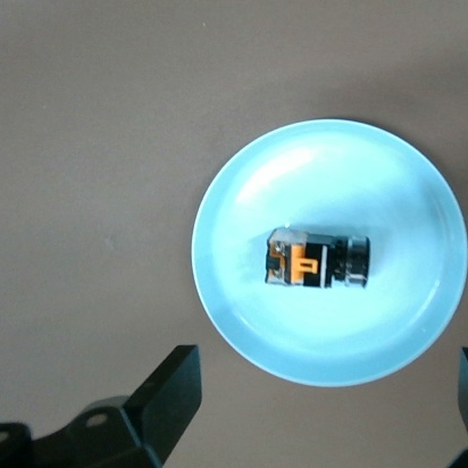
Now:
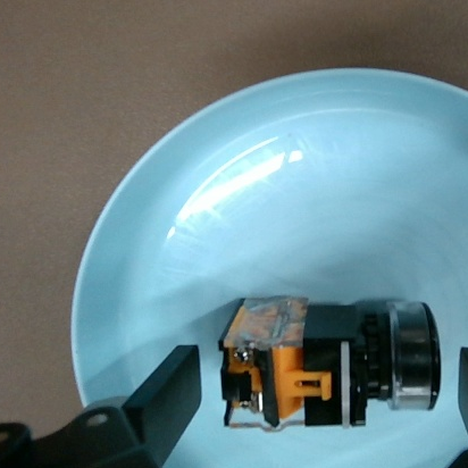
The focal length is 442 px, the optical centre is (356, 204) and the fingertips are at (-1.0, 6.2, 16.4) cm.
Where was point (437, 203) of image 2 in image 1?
[380, 188]
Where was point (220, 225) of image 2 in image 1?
[268, 190]
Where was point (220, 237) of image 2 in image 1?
[268, 196]
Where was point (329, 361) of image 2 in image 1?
[317, 254]
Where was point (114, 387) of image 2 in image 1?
[208, 266]
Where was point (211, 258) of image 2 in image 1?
[263, 206]
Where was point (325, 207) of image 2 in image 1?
[323, 185]
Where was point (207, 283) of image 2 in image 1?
[259, 218]
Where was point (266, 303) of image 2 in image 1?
[288, 230]
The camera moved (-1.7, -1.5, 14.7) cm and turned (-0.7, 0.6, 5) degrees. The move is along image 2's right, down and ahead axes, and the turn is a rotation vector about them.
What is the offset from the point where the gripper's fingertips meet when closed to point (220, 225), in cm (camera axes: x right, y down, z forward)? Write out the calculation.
Same point in image 1: (268, 190)
Lens distortion: small
Without the rotation = (268, 190) rotated by (0.7, -0.6, -5) degrees = (262, 193)
Shift in x = 262 − 220 = 42 px
Pixels from centre = 262 − 356 = -94 px
Depth = (focal length × move right − pixels from centre × move ahead) ÷ shift = (442 × (-1.7) − (-94) × 14.7) ÷ 42 = (-751.4 − (-1381.8)) ÷ 42 = 630.4 ÷ 42 = 15.0 cm
Right of the camera = (x − centre x) × depth ÷ focal length = (220 − 356) × 15.0 ÷ 442 = -4.6 cm
Down from the camera = (y − centre y) × depth ÷ focal length = (225 − 204) × 15.0 ÷ 442 = 0.7 cm
Offset = (right, down, depth) − fingertips = (-4.6, 0.7, 15.0) − (-1.0, 6.2, 16.4) = (-3.6, -5.5, -1.4) cm
Would the fingertips close on that exact spot? no
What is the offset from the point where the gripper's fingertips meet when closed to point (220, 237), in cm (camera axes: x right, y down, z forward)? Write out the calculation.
Same point in image 1: (268, 196)
Lens distortion: small
Without the rotation = (268, 196) rotated by (0.7, -0.6, -5) degrees = (263, 199)
Shift in x = 263 − 220 = 43 px
Pixels from centre = 263 − 356 = -93 px
Depth = (focal length × move right − pixels from centre × move ahead) ÷ shift = (442 × (-1.7) − (-93) × 14.7) ÷ 43 = (-751.4 − (-1367.1)) ÷ 43 = 615.7 ÷ 43 = 14.3 cm
Right of the camera = (x − centre x) × depth ÷ focal length = (220 − 356) × 14.3 ÷ 442 = -4.4 cm
Down from the camera = (y − centre y) × depth ÷ focal length = (237 − 204) × 14.3 ÷ 442 = 1.1 cm
Offset = (right, down, depth) − fingertips = (-4.4, 1.1, 14.3) − (-1.0, 6.2, 16.4) = (-3.4, -5.1, -2.1) cm
Would the fingertips close on that exact spot? no
